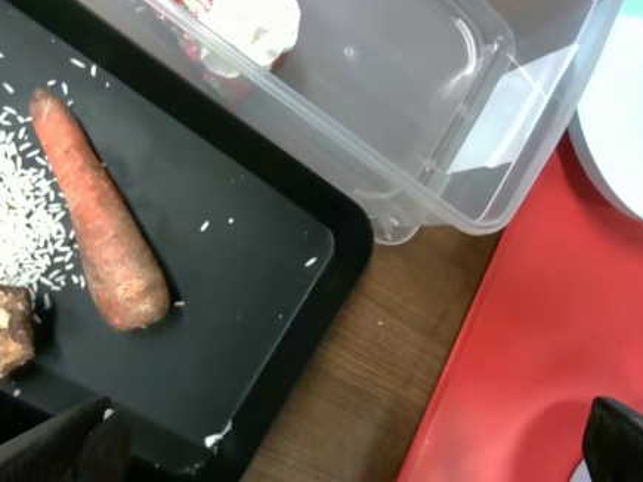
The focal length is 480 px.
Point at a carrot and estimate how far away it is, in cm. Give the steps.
Location: (120, 263)
Opposite edges: (40, 89), (145, 326)
Apparent size = √((145 − 40)² + (326 − 89)²) = 259 px
Real size ≈ 12.9 cm
Distance = focal length × real size ÷ apparent size = 480 × 12.9 ÷ 259 = 23.9 cm
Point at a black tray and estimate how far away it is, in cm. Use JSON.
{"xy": [201, 371], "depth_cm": 27.1}
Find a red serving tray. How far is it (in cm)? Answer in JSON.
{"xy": [612, 296], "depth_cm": 37.9}
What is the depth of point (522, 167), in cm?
23.1
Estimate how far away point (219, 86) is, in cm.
22.6
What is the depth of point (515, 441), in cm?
34.3
